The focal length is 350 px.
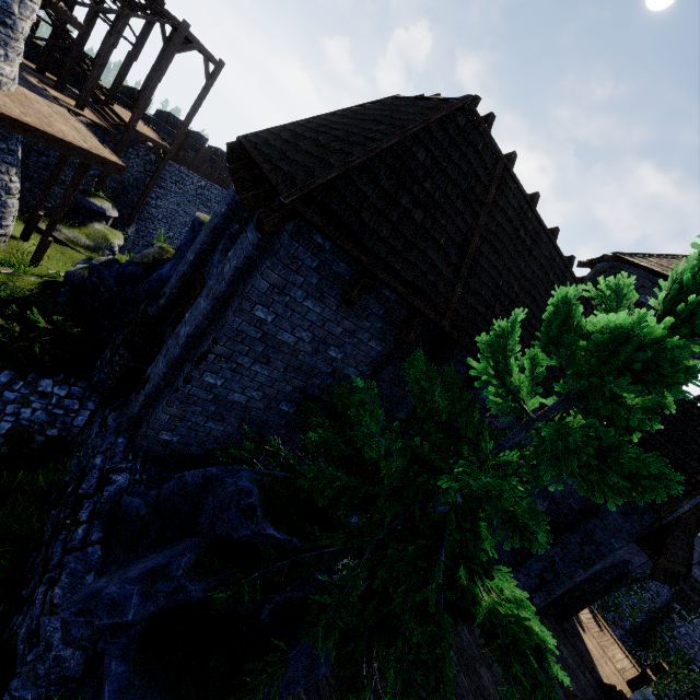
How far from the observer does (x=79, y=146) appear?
13.4m

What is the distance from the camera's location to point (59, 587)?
4.58 metres

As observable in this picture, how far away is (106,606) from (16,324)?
8119 mm

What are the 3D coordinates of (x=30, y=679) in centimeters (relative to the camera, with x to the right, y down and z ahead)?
(-372, 383, 407)

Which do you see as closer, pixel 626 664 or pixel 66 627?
pixel 66 627

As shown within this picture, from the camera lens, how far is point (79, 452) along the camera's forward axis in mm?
7062

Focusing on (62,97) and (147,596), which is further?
(62,97)

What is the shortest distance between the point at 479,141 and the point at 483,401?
5.90 meters

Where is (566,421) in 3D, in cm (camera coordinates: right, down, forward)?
(316, 105, 512)

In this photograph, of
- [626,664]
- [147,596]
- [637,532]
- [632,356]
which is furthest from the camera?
[626,664]

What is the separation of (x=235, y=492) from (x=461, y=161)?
6.38 m

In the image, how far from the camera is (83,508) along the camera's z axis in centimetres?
549

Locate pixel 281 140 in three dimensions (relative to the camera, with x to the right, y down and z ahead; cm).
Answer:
(-149, -457, 764)

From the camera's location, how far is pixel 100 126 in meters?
18.8

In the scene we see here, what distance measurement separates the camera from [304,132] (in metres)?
7.61

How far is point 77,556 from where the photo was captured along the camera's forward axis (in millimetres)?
4871

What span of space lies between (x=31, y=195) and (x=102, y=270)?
1238 cm

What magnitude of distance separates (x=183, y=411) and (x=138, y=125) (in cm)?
2328

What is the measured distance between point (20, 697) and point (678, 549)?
641 inches

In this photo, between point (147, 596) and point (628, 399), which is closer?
point (147, 596)

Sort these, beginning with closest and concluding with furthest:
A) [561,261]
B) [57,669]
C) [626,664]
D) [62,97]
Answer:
[57,669], [561,261], [626,664], [62,97]

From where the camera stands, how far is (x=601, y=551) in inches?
402

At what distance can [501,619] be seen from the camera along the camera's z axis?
3891 millimetres
